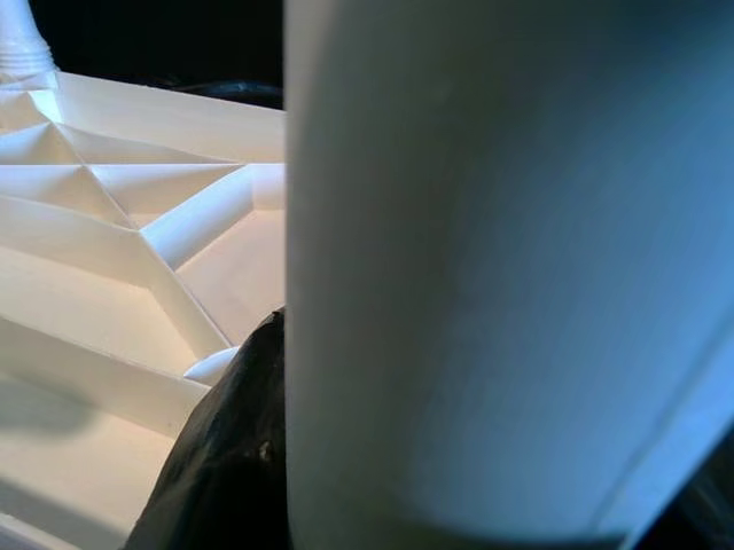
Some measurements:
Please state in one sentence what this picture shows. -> The picture shows a close view of a large, smooth, pale cylindrical object in front of a white ribbed panel, with dark material around them.
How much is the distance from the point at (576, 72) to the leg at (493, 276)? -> 2.2 cm
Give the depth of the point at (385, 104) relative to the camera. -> 4.8 cm
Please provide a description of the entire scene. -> A smooth, pale grey-white cylindrical object fills most of the right side and is slightly blurred. On the left is a white panel divided by raised ribs, with a white tapered post at its upper corner. A dark, glossy object appears at the bottom, and the background is largely black.
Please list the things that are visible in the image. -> Pale cylindrical object, white ribbed panel, white tapered post, dark glossy object, dark background
